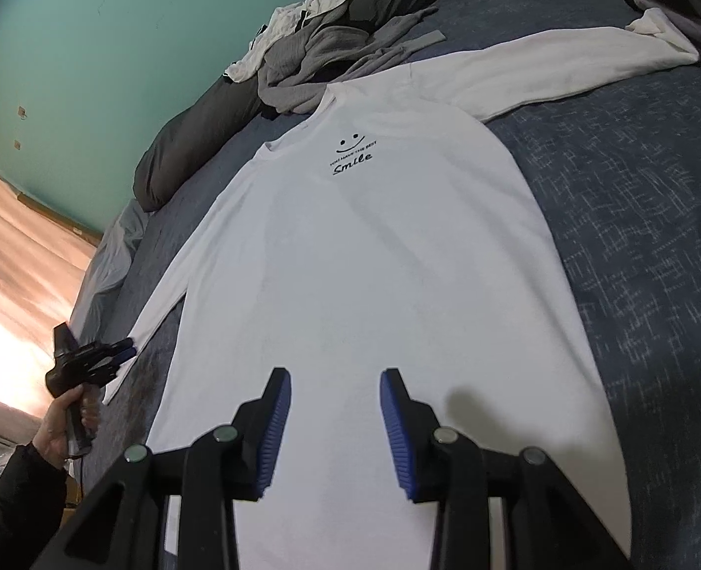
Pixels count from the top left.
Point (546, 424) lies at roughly 111 mm from the camera.
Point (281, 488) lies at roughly 178 mm from the camera.
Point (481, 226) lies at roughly 189 mm from the camera.
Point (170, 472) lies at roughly 61 mm from the camera.
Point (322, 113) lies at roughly 466 mm from the camera.
